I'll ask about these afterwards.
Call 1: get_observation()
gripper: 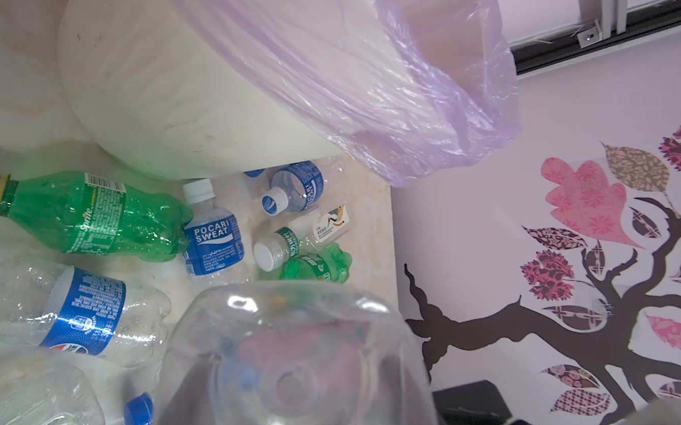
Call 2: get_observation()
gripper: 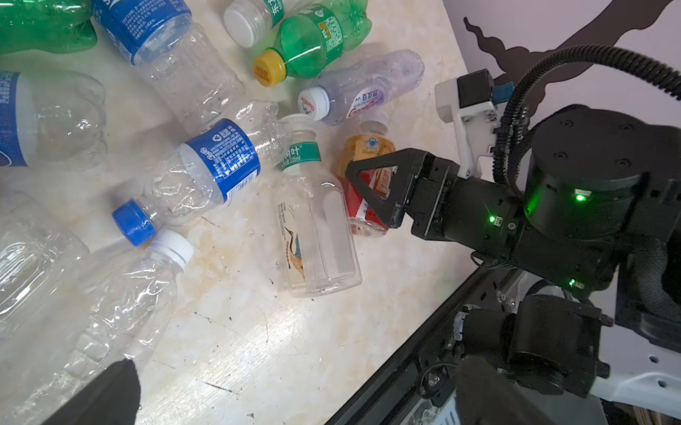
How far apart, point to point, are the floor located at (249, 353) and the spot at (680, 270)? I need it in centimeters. My estimate is 30.7 centimeters.
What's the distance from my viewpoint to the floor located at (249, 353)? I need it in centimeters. 30.9 centimeters, roughly.
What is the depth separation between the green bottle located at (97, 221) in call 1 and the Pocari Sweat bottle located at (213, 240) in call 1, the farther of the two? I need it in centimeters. Around 8.7 centimeters deeper.
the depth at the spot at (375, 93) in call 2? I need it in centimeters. Roughly 37.7 centimeters from the viewpoint.
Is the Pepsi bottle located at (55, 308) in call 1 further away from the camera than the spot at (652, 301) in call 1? no
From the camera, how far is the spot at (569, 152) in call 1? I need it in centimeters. Approximately 69.6 centimeters.
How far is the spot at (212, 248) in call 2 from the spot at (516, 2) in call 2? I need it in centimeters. It's about 60.8 centimeters.
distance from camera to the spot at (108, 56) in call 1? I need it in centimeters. That's 20.8 centimeters.
